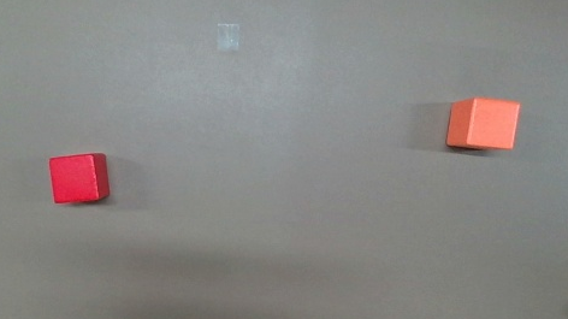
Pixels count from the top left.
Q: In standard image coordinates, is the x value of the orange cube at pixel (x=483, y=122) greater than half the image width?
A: yes
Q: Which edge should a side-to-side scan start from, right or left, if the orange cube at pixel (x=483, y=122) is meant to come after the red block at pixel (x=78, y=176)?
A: left
